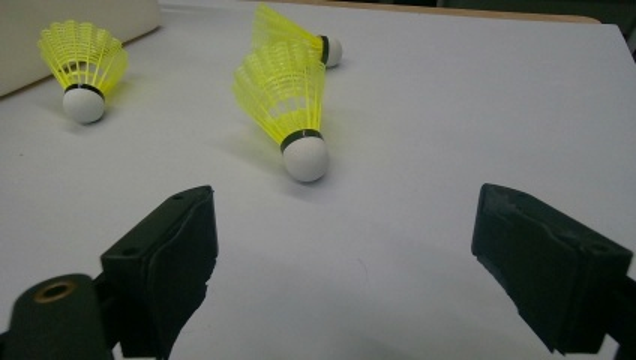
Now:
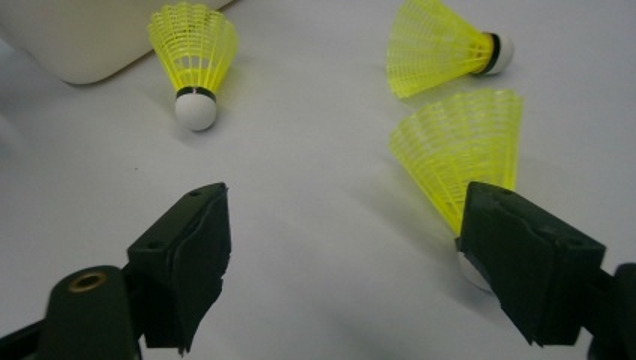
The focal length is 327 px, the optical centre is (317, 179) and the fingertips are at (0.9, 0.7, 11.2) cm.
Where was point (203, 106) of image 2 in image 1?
[90, 99]
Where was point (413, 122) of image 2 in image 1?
[241, 72]
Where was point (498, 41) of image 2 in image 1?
[327, 40]
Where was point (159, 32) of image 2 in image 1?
[48, 44]
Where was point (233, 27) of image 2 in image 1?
[120, 44]
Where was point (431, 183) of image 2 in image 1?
[263, 118]
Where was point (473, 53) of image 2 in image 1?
[308, 48]
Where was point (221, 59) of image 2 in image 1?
[108, 66]
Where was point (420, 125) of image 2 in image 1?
[246, 72]
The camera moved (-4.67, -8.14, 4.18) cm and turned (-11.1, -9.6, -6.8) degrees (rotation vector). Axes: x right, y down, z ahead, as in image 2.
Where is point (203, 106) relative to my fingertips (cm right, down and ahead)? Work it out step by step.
In image 1: (90, 99)
Lens distortion: small
Without the rotation = (90, 99) rotated by (11.1, 9.6, 6.8) degrees = (164, 16)
Shift in y = 16 - 106 = -90 px
Pixels from centre = 16 - 179 = -163 px
Depth = (focal length × move down - pixels from centre × move ahead) / shift = (327 × (-8.14) - (-163) × 4.18) / (-90) = (-2661.78 - (-681.34)) / (-90) = -1980.44 / (-90) = 22.0 cm
Right of the camera = (x - centre x) × depth / focal length = (203 - 317) × 22.0 / 327 = -7.7 cm
Down from the camera = (y - centre y) × depth / focal length = (106 - 179) × 22.0 / 327 = -4.9 cm
Offset = (right, down, depth) - fingertips = (-7.7, -4.9, 22.0) - (0.9, 0.7, 11.2) = (-8.6, -5.6, 10.8) cm
Between the fingers? no
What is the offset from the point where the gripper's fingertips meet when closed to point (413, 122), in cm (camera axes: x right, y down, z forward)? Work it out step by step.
In image 1: (241, 72)
Lens distortion: small
Without the rotation = (241, 72) rotated by (11.1, 9.6, 6.8) degrees = (311, -6)
Shift in y = -6 - 122 = -128 px
Pixels from centre = -6 - 179 = -185 px
Depth = (focal length × move down - pixels from centre × move ahead) / shift = (327 × (-8.14) - (-185) × 4.18) / (-128) = (-2661.78 - (-773.3)) / (-128) = -1888.48 / (-128) = 14.8 cm
Right of the camera = (x - centre x) × depth / focal length = (413 - 317) × 14.8 / 327 = 4.3 cm
Down from the camera = (y - centre y) × depth / focal length = (122 - 179) × 14.8 / 327 = -2.6 cm
Offset = (right, down, depth) - fingertips = (4.3, -2.6, 14.8) - (0.9, 0.7, 11.2) = (3.4, -3.3, 3.6) cm
Between the fingers? no
